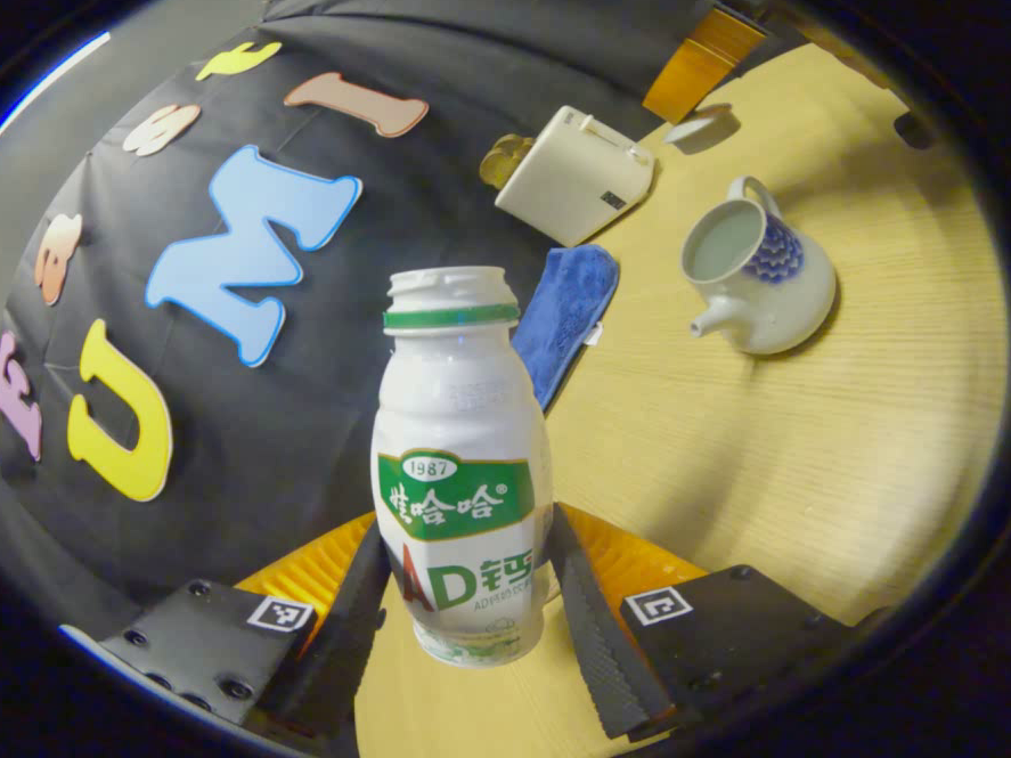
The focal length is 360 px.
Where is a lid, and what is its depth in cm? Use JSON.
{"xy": [445, 298], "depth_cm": 9.2}
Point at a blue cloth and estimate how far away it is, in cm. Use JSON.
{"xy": [581, 271], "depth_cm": 43.1}
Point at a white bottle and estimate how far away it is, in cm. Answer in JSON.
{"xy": [461, 442], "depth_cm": 8.6}
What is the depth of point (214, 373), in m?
0.502
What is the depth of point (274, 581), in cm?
7.2
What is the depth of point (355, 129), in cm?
53.8
